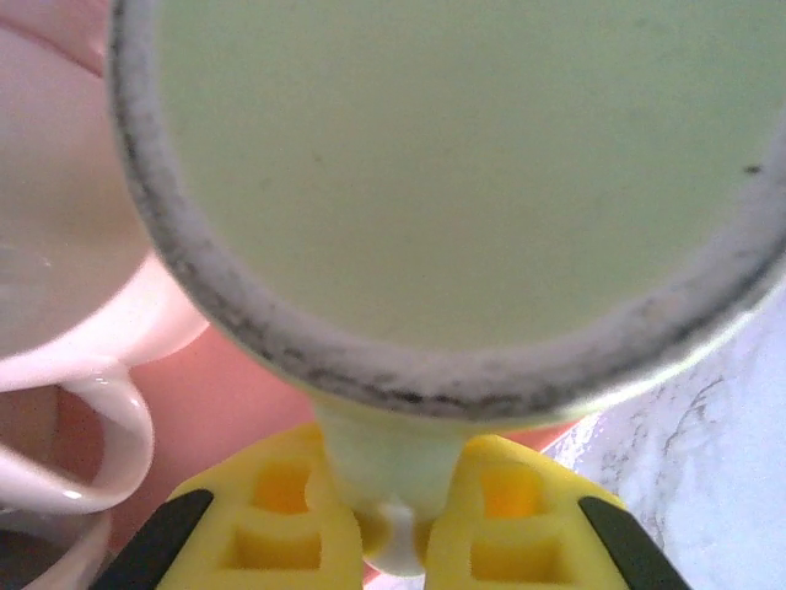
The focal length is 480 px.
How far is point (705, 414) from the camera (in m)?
0.154
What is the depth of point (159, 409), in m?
0.155
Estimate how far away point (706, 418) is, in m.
0.154
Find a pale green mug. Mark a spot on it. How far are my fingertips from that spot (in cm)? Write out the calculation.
Where the fingertips would meet: at (396, 443), depth ≈ 9.5 cm
Pale green mug: at (467, 161), depth ≈ 4.6 cm
Forward = object depth − fingertip depth = 4.6 − 9.5 = -4.9 cm
Right of the fingertips ≈ 0.6 cm
Down from the fingertips ≈ -4.2 cm
Total distance = √(forward² + right² + down²) = √((-4.9)² + 0.6² + (-4.2)²) = 6.5 cm
